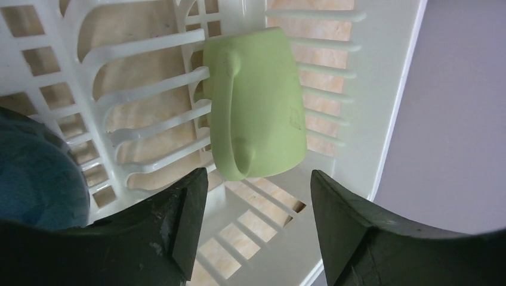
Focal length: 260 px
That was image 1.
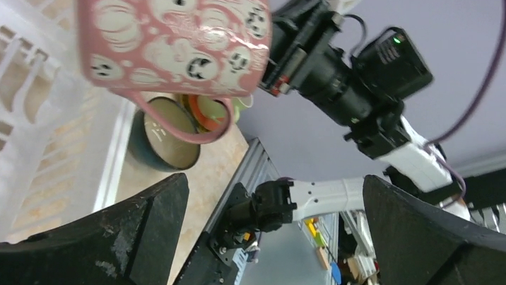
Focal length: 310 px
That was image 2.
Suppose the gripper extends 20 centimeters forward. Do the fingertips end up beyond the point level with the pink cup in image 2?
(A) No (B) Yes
(B)
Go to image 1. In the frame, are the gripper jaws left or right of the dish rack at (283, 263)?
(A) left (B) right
(A)
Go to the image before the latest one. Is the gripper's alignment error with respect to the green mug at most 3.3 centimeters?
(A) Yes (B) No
(A)
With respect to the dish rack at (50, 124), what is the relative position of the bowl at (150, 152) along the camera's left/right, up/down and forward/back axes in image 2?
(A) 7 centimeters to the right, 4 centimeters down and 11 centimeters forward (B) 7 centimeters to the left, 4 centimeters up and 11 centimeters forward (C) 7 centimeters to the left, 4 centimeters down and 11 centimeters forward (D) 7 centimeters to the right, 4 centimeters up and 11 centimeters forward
(A)
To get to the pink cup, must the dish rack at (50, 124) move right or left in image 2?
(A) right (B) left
(A)
